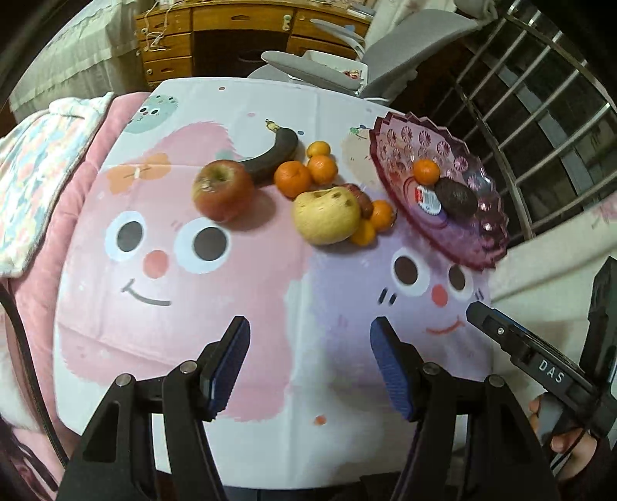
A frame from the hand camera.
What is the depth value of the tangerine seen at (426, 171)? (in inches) 12.6 in
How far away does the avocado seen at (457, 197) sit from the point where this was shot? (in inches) 12.0 in
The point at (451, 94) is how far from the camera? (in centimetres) 55.9 cm
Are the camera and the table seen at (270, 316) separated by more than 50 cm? no
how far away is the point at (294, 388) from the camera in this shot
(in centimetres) 22.5 cm
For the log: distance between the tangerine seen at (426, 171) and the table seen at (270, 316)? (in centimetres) 31.0 cm
